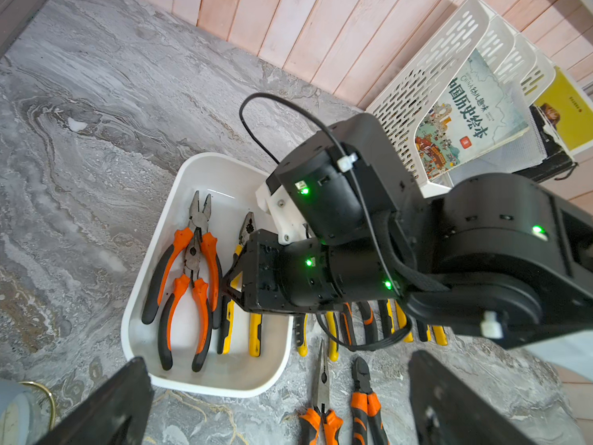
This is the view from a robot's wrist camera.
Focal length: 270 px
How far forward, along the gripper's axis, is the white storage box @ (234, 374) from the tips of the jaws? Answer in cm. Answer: Approximately 12.6 cm.
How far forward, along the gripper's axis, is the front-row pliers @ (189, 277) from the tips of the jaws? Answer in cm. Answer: Approximately 18.9 cm.
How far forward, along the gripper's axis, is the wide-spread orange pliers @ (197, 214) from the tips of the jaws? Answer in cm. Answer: Approximately 26.1 cm.
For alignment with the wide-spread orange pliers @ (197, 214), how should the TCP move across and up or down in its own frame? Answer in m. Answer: 0.111 m to the left and 0.078 m down.
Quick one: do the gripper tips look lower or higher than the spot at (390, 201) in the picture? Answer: Lower.
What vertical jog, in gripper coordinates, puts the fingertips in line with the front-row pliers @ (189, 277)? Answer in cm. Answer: 12.0 cm down.
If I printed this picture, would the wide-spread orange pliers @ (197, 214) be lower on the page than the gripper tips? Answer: No.
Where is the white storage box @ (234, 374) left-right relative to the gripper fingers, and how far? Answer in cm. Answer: 5.0 cm to the left.
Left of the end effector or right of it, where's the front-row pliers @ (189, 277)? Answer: Left.
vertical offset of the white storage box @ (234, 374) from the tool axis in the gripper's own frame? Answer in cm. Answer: 19.5 cm down.
